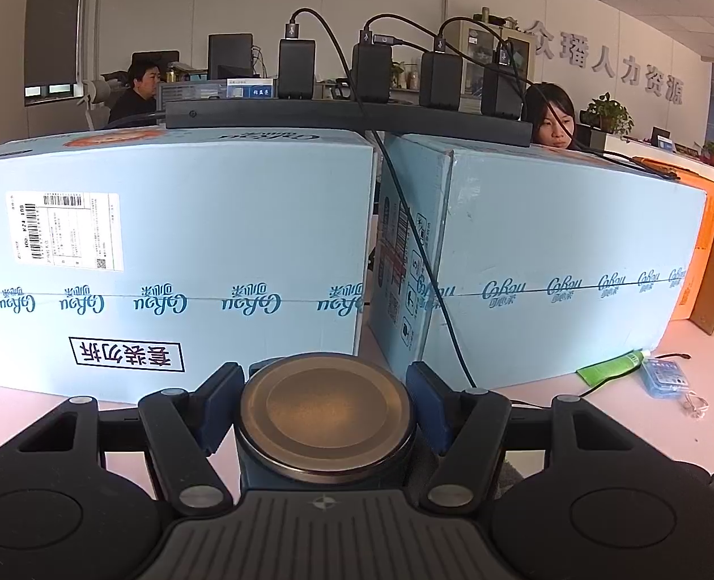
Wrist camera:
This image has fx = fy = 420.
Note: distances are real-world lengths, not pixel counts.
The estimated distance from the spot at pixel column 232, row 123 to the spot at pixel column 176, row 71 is 328 cm.
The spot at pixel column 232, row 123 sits 39 cm from the camera.
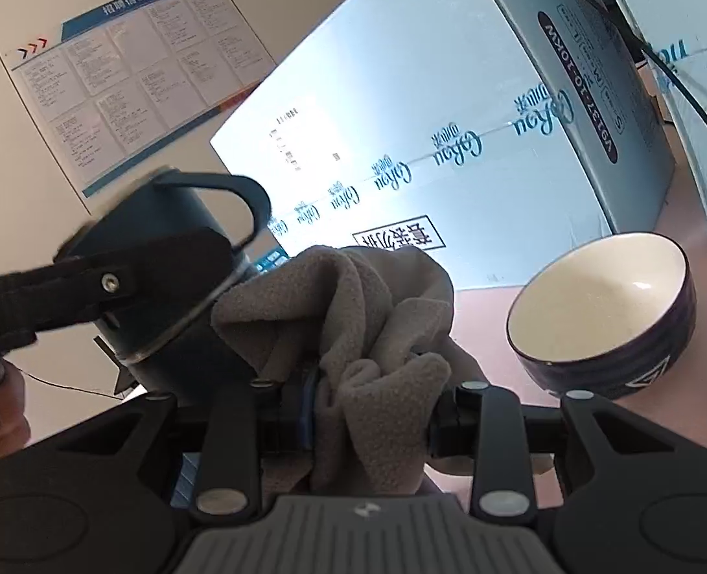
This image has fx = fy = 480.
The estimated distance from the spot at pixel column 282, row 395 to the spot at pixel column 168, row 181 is 8 cm.
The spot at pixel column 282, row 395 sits 10 cm from the camera.
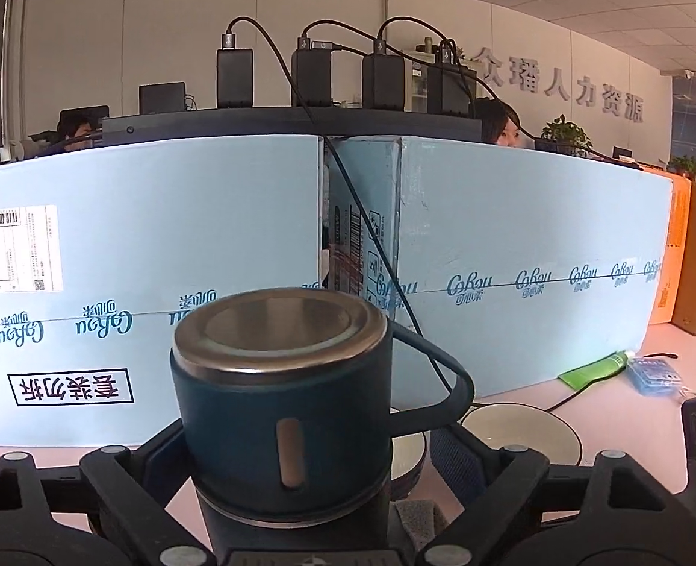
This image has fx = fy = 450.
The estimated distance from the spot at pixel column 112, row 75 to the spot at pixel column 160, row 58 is 44 cm.
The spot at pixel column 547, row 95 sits 414 cm from the camera.
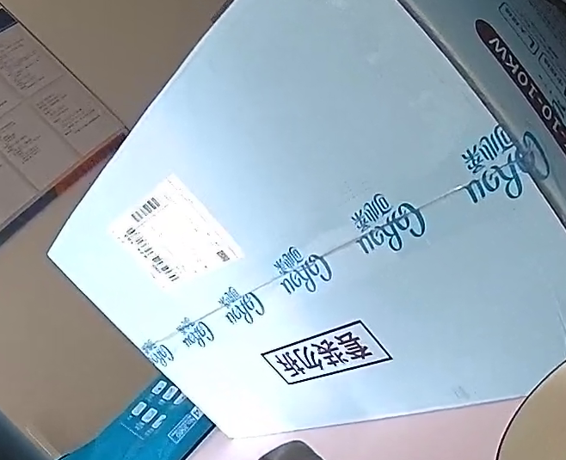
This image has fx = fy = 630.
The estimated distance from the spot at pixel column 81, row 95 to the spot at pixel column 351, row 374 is 212 cm.
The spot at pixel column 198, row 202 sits 42 cm from the camera.
